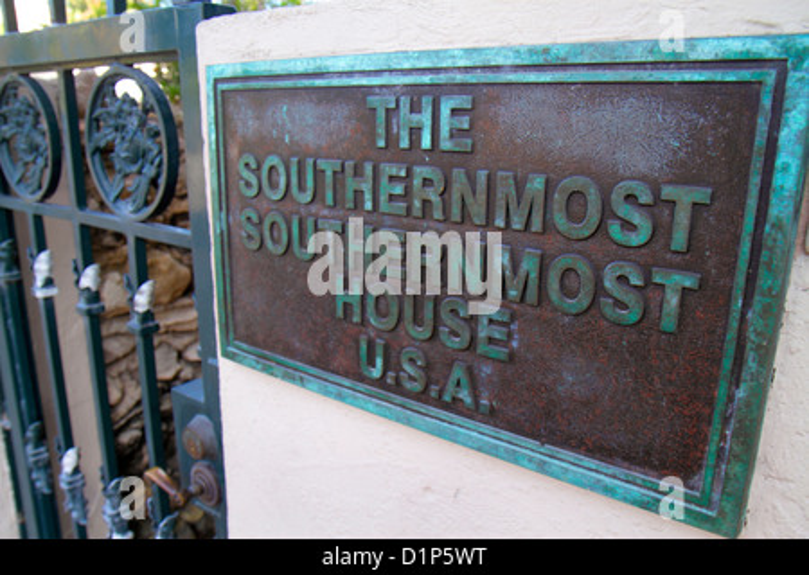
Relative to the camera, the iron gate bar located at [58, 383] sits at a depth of 102cm.
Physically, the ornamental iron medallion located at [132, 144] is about 16cm in length.
